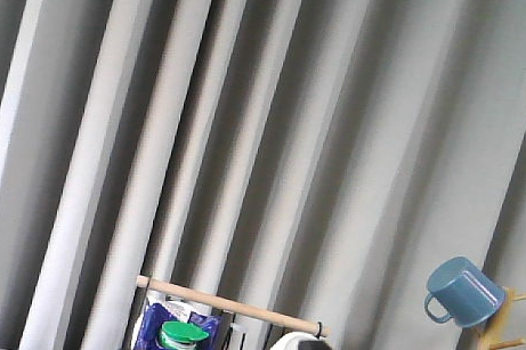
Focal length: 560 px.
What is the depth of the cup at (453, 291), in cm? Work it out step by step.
Real size: about 9.4 cm
Edges: (431, 274), (487, 319)
Size in pixels = sqrt((487 - 431)^2 + (319 - 274)^2) = 72 px
Depth = focal length * real size / size in pixels = 560 * 9.4 / 72 = 73.1 cm
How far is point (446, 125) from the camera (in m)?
0.861
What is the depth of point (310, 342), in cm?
11.3
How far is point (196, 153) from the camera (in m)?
0.815
